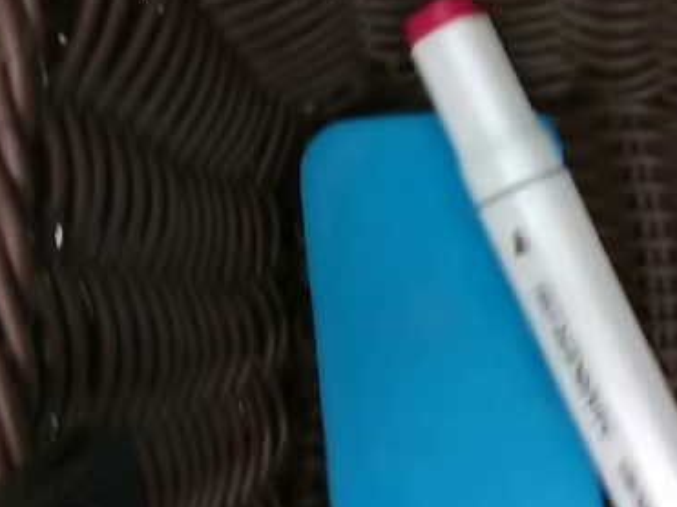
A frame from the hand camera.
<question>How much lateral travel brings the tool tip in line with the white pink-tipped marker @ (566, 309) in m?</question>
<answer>right: 0.015</answer>
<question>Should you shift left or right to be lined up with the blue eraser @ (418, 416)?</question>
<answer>left</answer>
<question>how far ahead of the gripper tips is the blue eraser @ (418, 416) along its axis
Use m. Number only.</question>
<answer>0.111</answer>
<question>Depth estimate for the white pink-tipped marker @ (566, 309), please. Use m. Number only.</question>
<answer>0.237</answer>
